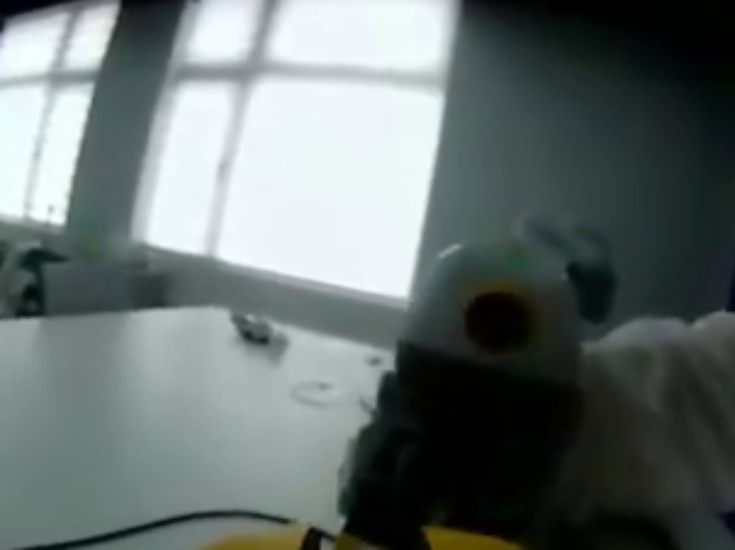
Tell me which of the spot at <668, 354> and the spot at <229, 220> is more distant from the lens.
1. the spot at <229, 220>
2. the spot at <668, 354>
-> 1.
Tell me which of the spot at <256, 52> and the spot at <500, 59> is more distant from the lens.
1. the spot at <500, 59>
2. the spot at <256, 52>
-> 2.
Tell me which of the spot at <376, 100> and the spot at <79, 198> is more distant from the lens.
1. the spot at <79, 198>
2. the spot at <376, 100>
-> 1.
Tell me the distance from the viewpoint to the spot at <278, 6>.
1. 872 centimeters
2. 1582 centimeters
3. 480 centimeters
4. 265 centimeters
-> 4.
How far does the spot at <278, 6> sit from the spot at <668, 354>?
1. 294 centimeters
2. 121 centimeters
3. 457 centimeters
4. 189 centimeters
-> 1.
